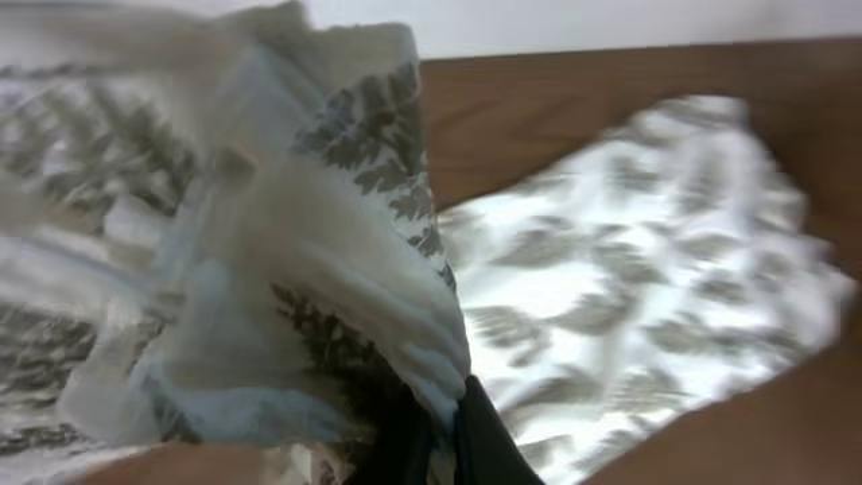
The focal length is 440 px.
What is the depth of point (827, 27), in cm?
65.9
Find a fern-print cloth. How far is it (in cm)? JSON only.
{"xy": [651, 291], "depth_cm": 44.2}
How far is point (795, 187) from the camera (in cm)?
54.8
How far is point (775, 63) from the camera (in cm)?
62.7
